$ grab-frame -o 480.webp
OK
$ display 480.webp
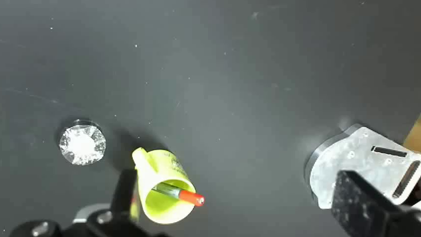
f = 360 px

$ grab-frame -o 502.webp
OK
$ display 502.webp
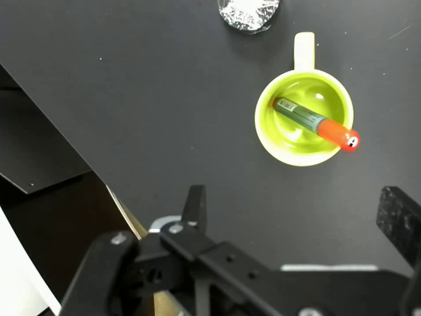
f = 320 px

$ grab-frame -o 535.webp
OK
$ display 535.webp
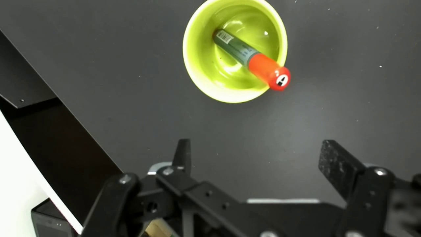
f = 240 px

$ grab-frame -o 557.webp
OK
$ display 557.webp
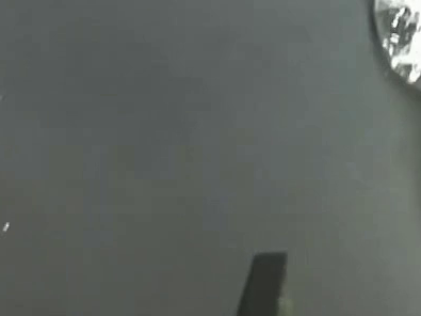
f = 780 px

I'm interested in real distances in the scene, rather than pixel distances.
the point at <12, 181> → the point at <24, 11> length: 0.073 m
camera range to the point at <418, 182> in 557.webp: 0.321 m
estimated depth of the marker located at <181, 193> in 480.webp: 0.566 m
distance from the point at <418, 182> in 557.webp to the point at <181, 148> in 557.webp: 0.101 m
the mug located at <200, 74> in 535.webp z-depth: 0.227 m
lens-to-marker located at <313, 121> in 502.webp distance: 0.290 m
